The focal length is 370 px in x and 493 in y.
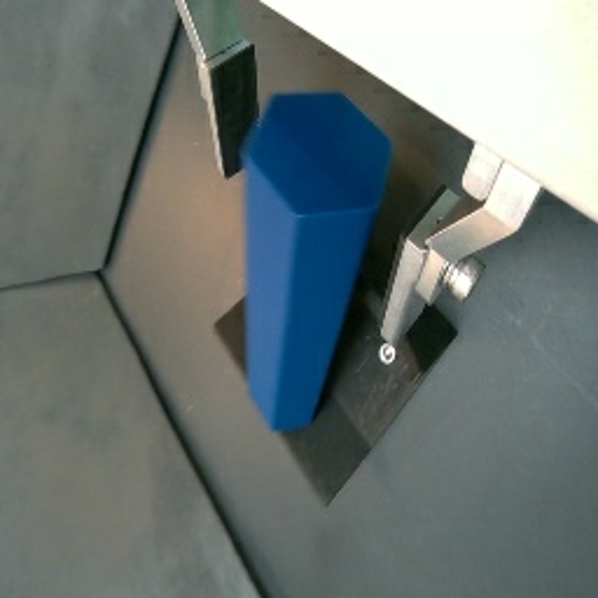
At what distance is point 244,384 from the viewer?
300 mm

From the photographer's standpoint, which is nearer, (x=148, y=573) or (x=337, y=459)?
(x=337, y=459)

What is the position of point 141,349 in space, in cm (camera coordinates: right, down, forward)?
(-15.7, 3.9, 37.8)

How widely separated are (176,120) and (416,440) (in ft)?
0.899

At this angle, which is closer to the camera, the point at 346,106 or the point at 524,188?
the point at 524,188

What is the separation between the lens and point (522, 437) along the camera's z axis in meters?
0.191

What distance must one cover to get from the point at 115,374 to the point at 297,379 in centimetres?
25.6

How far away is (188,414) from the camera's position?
1.129 ft

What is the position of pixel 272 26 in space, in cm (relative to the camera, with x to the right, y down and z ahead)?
(-1.4, -14.5, 25.8)

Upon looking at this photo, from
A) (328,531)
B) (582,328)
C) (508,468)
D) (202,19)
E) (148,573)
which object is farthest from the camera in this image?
(148,573)

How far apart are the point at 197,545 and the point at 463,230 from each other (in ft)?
0.986

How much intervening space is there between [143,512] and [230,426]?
0.098m

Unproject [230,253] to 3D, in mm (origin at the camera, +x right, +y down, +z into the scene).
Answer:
(-50, -28, 297)

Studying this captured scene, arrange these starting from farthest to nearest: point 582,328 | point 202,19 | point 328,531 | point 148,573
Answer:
point 148,573 → point 328,531 → point 582,328 → point 202,19

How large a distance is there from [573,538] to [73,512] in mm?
368

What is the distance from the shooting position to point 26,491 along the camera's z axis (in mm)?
329

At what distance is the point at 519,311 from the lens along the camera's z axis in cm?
18.7

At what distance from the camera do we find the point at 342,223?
11.2 centimetres

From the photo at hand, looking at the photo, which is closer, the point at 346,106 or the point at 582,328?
the point at 346,106

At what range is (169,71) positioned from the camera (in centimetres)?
32.0

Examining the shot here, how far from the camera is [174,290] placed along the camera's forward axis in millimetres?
341

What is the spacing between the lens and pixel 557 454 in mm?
183

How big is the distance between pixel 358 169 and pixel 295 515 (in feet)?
0.747
